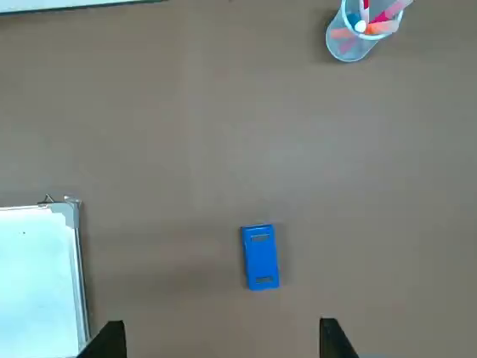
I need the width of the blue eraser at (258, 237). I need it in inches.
2.1 inches.

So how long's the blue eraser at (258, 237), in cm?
10.8 centimeters.

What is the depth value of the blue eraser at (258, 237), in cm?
54.9 centimeters.

